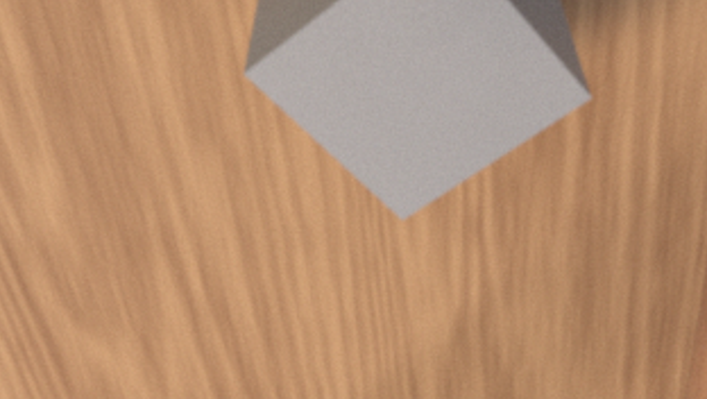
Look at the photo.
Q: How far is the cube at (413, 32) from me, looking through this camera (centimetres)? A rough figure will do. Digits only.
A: 17
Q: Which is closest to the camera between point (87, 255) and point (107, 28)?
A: point (107, 28)
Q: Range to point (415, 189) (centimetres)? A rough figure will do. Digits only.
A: 19
